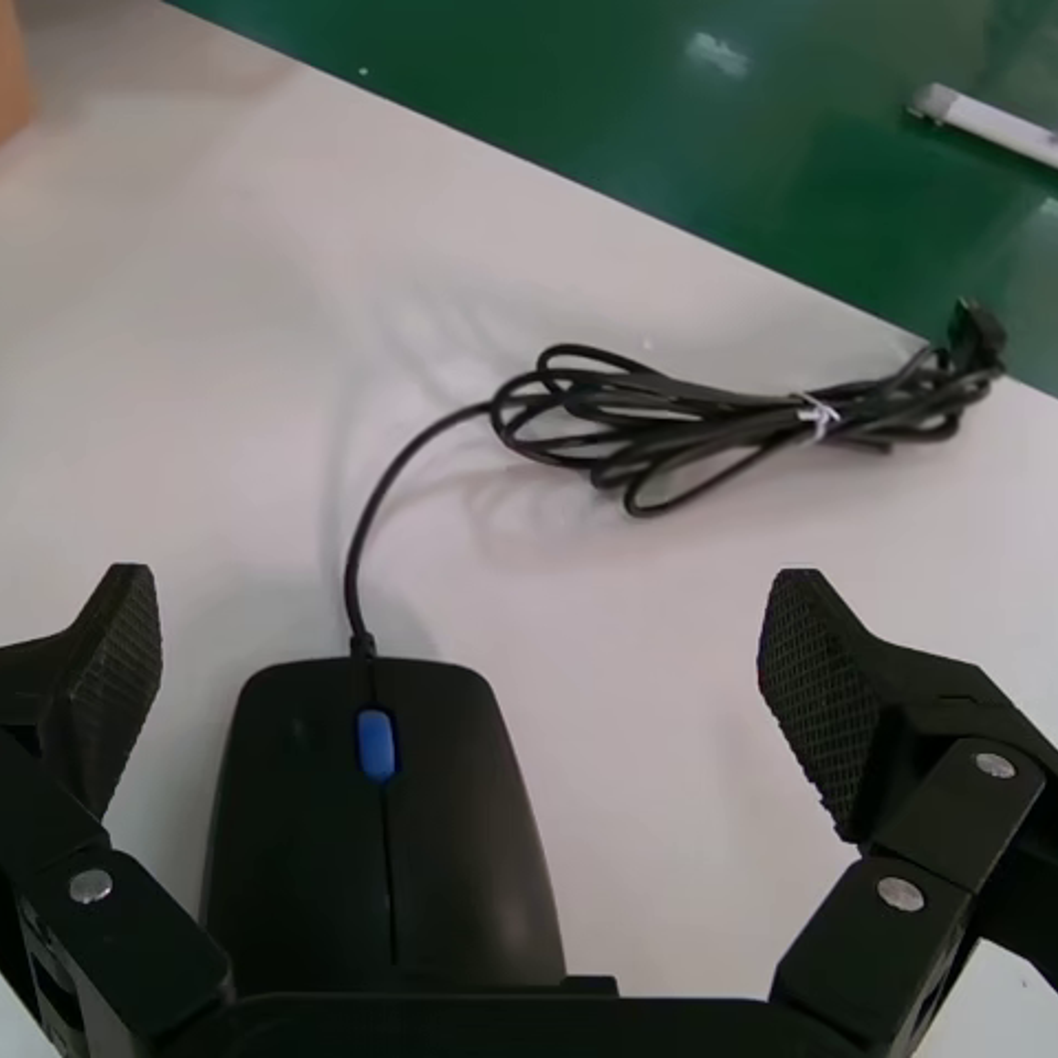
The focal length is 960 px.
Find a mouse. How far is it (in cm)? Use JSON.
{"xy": [373, 880], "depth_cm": 16.0}
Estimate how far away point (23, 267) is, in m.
0.26
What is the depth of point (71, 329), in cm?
25.4
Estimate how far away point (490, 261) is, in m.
0.29
